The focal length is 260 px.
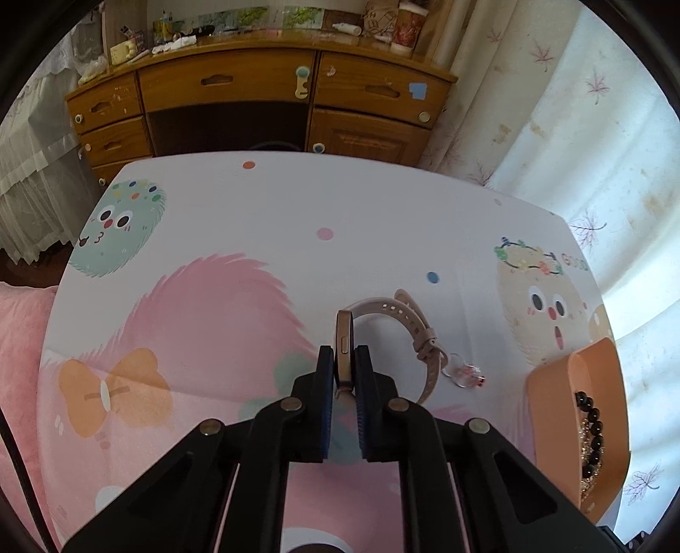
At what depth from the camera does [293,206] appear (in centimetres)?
20.9

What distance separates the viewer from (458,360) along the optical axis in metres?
0.167

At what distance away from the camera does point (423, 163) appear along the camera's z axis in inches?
27.59

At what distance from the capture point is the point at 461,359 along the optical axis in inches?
6.63

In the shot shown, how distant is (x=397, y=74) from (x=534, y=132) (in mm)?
365

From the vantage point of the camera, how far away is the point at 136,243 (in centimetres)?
16.7

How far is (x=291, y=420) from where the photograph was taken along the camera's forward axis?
0.228 ft

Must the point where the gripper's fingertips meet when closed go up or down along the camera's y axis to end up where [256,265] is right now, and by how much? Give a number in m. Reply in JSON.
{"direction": "up", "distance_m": 0.051}

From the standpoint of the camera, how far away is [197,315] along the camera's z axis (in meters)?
0.152

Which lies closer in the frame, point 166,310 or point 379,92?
point 166,310

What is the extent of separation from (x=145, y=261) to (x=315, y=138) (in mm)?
623

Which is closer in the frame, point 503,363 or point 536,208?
point 503,363

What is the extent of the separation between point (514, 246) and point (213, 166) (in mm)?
330

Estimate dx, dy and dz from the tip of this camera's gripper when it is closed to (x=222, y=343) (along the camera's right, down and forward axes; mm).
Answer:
(-71, -1, 17)

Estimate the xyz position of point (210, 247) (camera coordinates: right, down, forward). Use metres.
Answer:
(-0.096, -0.031, 0.177)

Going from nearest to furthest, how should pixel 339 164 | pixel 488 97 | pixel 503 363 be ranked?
1. pixel 503 363
2. pixel 339 164
3. pixel 488 97

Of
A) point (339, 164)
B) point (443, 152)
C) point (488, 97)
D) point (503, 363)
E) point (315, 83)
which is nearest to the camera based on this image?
point (503, 363)

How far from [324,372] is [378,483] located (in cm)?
9.2

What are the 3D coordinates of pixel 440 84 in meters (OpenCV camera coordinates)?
(0.256, -0.512, 0.473)

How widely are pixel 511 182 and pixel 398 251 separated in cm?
34.6

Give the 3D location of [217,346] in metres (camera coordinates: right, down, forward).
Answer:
(-0.074, 0.035, 0.146)

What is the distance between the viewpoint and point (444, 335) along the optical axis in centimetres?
17.5

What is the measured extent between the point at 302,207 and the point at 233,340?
0.122 meters

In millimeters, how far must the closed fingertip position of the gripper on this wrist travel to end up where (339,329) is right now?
16

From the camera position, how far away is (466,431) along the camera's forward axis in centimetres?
6.3

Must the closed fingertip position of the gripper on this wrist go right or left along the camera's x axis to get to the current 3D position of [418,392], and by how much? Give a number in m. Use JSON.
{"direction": "right", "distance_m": 0.051}
